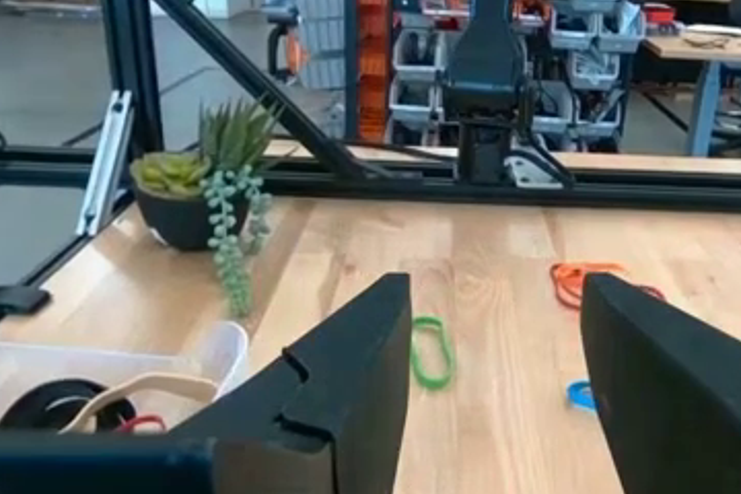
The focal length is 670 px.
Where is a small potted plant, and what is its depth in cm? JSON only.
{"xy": [167, 171], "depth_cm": 54.7}
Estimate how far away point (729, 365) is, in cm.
7.2
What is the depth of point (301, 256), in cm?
57.1
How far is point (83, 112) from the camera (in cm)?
325.0
